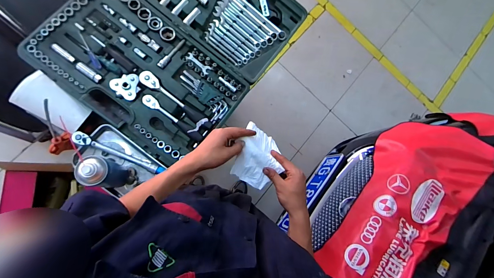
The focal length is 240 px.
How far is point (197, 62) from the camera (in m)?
0.747
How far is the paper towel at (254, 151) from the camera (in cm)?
55.3
